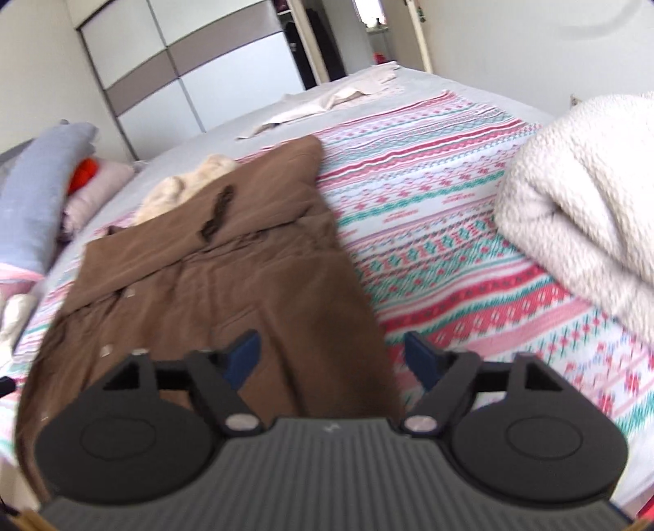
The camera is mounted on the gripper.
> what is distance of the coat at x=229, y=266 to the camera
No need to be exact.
0.32m
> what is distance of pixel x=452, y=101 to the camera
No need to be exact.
0.57m
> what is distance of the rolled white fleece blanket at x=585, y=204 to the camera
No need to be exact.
0.14m
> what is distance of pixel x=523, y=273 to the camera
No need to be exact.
0.20m
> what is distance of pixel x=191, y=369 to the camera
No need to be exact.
0.08m
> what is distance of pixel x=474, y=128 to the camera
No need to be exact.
0.43m
